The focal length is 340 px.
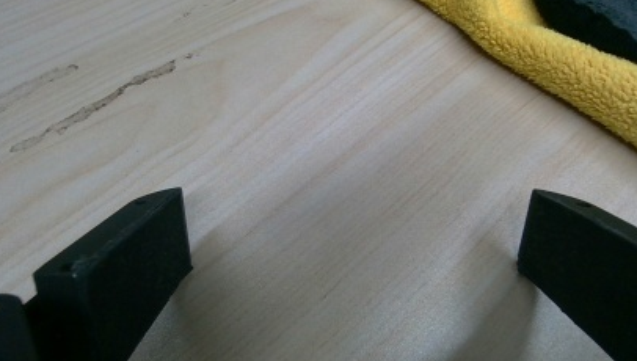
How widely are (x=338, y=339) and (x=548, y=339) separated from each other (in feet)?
0.183

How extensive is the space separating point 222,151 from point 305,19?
6.9 cm

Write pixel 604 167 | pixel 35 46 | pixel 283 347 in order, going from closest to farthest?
pixel 283 347, pixel 604 167, pixel 35 46

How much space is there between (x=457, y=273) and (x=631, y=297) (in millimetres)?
41

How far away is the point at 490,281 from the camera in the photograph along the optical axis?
96 mm

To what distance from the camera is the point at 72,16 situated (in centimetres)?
14.4

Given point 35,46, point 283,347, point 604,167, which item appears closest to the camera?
point 283,347

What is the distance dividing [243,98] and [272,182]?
3.6 cm

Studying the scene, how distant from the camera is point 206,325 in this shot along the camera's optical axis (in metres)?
0.092

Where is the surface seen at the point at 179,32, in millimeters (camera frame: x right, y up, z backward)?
(-57, 61, -139)

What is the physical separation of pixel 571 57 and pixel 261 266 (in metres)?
0.126

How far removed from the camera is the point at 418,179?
0.361 feet

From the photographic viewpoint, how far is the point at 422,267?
9.8 cm

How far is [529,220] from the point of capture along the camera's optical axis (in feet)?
0.274

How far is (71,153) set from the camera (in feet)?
0.377

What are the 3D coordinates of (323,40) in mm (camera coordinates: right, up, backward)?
(2, 57, -137)

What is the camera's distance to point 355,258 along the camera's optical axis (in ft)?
0.326

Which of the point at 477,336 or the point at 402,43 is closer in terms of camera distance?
the point at 477,336

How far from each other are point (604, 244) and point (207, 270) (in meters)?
0.094

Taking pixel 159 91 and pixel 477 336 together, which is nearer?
pixel 477 336

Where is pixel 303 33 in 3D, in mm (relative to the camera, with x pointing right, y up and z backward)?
(-6, 60, -139)

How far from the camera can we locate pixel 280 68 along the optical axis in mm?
131
